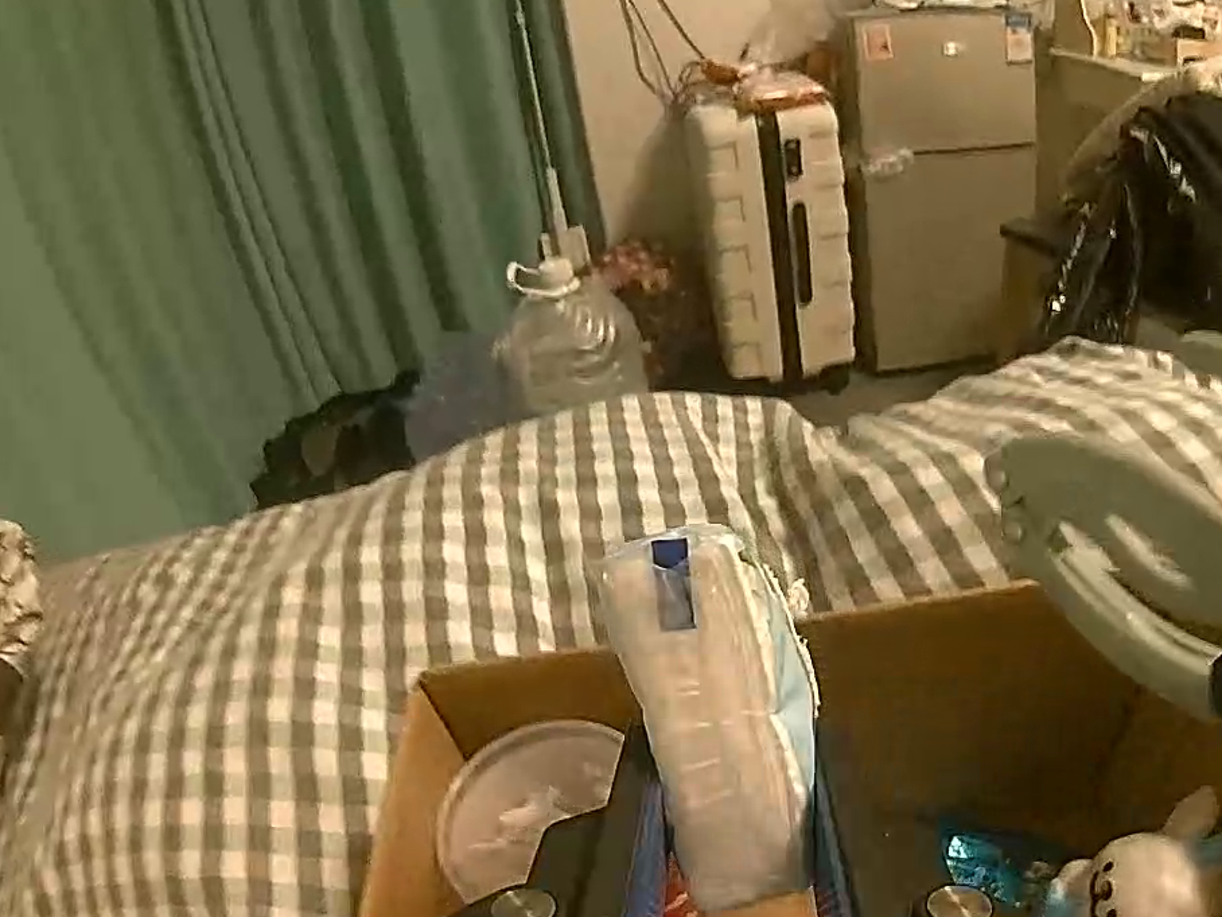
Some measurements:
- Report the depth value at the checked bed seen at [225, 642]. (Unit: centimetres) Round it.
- Roughly 29 cm.
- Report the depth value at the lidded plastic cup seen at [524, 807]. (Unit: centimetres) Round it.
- Roughly 19 cm.
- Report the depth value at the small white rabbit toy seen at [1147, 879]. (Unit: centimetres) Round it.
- Roughly 17 cm.
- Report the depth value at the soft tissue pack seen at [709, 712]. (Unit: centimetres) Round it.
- Roughly 10 cm.
